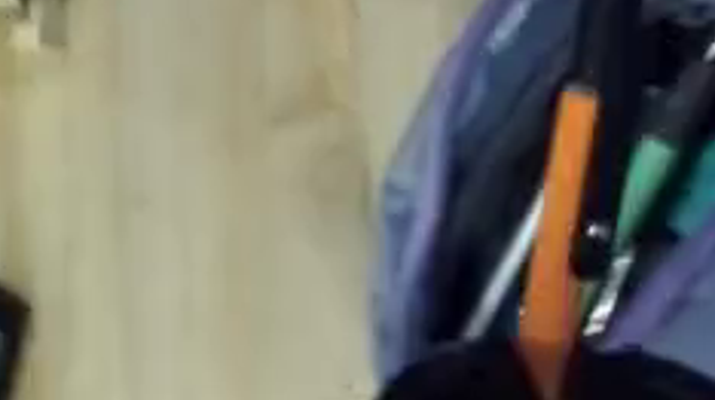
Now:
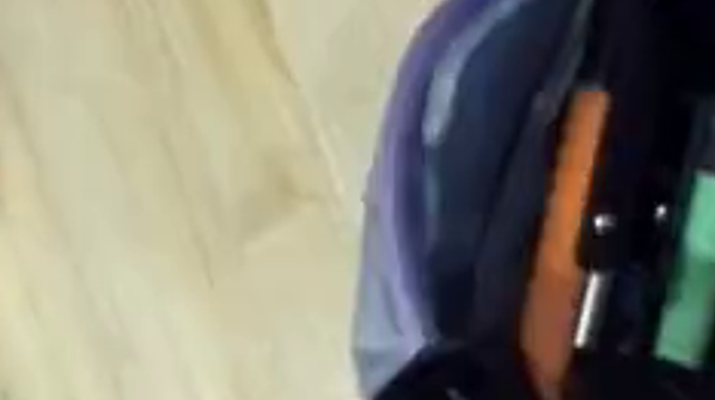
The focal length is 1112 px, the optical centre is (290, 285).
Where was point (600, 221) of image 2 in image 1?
moved
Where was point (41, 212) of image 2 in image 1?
[102, 67]
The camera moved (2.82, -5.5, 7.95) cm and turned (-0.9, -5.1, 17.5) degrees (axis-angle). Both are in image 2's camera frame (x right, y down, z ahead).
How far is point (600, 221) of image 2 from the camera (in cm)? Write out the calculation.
Match in image 1: it moved, so can't triangulate
Depth by eye ≈ 20.5 cm
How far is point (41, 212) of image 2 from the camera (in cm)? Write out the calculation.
Match in image 1: (102, 67)
Lens distortion: small
With the camera's turn undone = (102, 67) rotated by (0.9, 5.1, -17.5) degrees = (142, 103)
Parallax in y = 103 - 212 = -109 px
Pixels from centre = 103 - 285 = -182 px
Depth = (focal length * move down - pixels from centre * move ahead) / parallax = (1112 * (-5.5) - (-182) * 7.95) / (-109) = (-6116 - (-1446.9)) / (-109) = -4669.1 / (-109) = 42.8 cm
